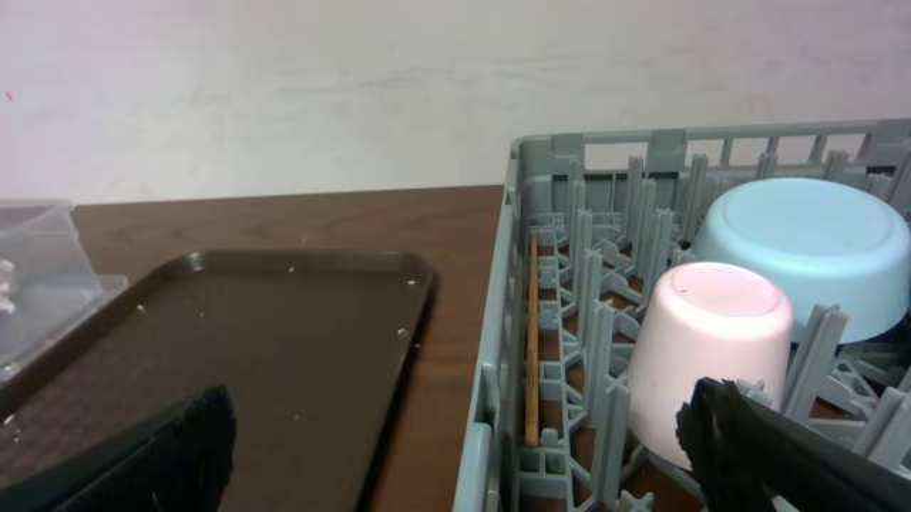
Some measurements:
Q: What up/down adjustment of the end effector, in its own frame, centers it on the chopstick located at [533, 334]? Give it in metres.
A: down: 0.120m
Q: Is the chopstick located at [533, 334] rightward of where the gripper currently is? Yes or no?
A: yes
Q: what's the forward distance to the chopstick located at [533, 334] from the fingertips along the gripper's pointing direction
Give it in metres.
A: approx. 0.207m
